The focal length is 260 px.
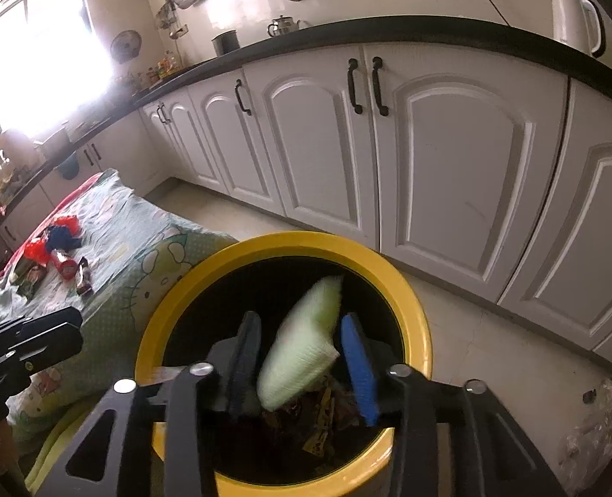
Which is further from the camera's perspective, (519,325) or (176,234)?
(519,325)

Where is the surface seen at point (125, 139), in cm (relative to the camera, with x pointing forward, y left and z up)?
(131.9, 118.9, 73.7)

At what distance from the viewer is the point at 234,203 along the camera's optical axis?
1.35 m

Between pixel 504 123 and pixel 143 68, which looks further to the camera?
pixel 143 68

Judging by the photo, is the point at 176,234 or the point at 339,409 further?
the point at 339,409

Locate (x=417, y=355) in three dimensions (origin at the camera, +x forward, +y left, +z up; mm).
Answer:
(167, -82, -77)

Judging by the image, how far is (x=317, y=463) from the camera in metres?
0.28

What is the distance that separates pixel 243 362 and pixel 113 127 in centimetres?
187.4

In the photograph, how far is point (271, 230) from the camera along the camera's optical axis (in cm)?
111.9

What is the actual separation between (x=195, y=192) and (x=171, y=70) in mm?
1031

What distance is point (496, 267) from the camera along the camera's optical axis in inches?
20.01

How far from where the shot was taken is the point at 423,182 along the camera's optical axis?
1.718 feet

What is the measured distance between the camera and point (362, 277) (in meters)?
0.25

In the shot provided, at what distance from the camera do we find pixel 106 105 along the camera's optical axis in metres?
1.39

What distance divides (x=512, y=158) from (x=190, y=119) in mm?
1178

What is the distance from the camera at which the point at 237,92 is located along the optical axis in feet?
2.20

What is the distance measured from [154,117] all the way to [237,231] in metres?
0.93
